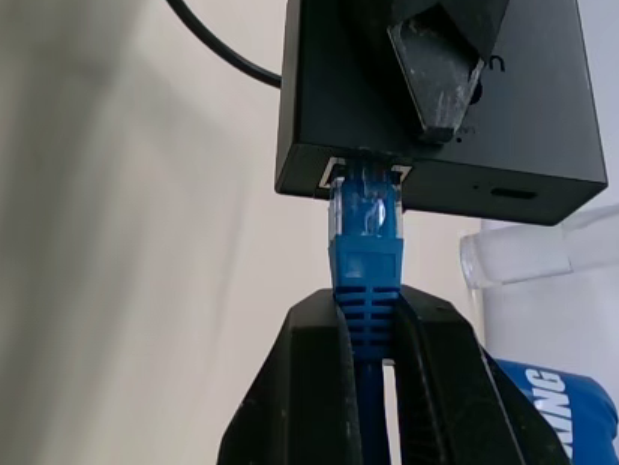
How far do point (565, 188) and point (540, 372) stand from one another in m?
0.500

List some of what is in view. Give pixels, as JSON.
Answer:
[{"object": "blue Ethernet cable", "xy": [366, 225]}]

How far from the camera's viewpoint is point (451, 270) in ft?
2.153

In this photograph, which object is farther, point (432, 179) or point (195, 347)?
point (195, 347)

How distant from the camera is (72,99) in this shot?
20.9 cm

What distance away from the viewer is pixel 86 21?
224 mm

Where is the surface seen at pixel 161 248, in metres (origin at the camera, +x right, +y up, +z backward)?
(-0.059, -0.006, -0.235)

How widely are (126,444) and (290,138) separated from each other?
0.146 m

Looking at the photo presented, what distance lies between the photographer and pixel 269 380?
0.249 feet

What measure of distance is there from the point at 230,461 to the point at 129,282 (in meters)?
0.161

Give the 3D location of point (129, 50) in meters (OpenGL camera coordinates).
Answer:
(-0.074, 0.074, -0.243)

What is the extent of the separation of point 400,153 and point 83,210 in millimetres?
142

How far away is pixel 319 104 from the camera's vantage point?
96 millimetres

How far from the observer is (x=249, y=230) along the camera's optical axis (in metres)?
0.299

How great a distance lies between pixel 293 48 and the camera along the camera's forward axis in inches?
4.19

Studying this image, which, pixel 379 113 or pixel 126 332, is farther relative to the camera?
pixel 126 332

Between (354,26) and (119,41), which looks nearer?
(354,26)

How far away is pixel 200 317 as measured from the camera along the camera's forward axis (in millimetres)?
248
